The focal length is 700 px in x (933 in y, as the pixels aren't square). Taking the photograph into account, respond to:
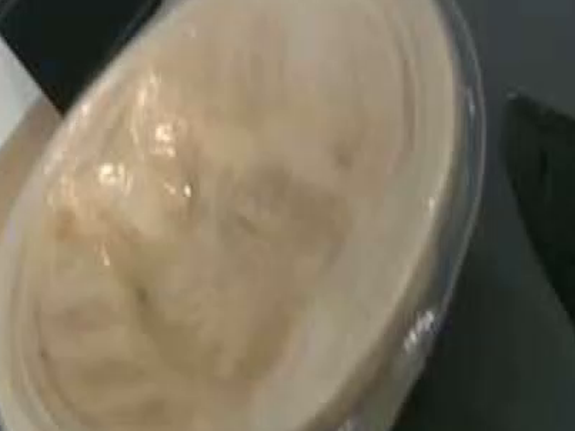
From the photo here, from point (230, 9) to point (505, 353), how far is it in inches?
4.93

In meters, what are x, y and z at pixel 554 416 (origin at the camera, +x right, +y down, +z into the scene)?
(0.061, 0.035, 0.179)

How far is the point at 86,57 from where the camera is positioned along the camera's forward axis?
0.524 m

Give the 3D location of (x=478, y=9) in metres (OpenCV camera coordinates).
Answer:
(0.072, -0.060, 0.276)

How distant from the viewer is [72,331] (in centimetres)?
21.1

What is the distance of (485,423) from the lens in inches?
7.40

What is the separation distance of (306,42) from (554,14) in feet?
0.289

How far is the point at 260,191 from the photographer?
0.757 feet

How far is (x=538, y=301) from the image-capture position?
0.197 metres

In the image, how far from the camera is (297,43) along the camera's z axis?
0.228 m

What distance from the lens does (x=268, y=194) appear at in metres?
0.227

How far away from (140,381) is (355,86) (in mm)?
90

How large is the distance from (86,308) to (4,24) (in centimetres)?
33.0

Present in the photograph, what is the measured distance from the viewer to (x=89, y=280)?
0.230 metres

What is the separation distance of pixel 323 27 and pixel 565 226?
0.119 m

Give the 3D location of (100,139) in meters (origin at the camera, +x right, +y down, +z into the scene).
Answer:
(-0.071, -0.021, 0.258)

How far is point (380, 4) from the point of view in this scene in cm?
19.6

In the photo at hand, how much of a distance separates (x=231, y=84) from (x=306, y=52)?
1.44 inches
